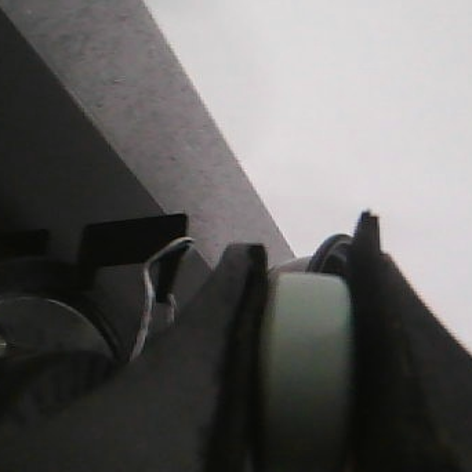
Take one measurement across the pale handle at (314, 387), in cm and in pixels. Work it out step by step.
Real span ≈ 1.3 cm
Opposite edges: (259, 387), (352, 388)
Span in pixels = √((352 - 259)² + (388 - 387)²) = 93 px
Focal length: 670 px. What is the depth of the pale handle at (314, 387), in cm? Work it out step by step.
Depth = focal length × real span / span in pixels = 670 × 1.3 / 93 = 9.4 cm
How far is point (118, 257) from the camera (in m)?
0.29
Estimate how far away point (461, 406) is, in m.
0.07
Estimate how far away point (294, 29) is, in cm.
41.3
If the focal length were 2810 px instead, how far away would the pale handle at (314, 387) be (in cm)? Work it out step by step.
Depth = focal length × real span / span in pixels = 2810 × 1.3 / 93 = 39.3 cm
